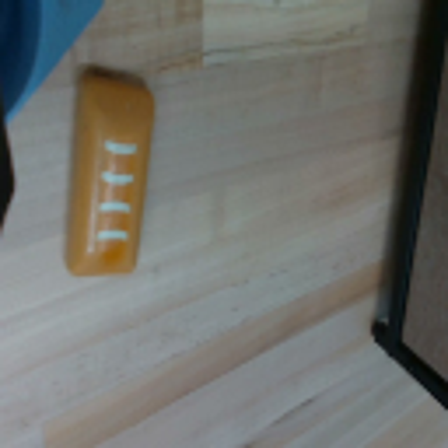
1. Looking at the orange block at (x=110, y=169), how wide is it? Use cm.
~5.2 centimeters
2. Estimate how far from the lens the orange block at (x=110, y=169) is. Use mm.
~313 millimeters
